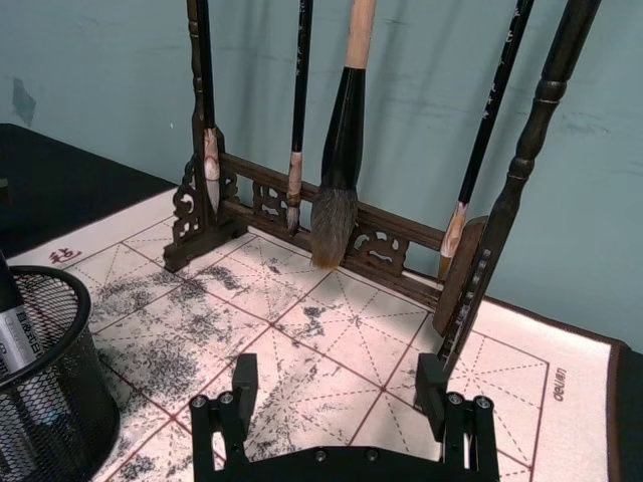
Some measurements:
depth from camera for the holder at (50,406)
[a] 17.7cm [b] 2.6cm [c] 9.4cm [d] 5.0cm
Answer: a
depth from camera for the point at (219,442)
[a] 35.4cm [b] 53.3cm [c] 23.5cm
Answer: c
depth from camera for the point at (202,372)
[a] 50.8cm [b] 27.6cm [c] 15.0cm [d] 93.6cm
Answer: b
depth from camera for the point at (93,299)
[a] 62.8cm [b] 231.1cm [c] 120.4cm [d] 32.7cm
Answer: d
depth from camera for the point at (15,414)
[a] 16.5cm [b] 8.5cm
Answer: a
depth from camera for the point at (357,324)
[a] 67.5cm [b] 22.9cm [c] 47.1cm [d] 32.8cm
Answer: d
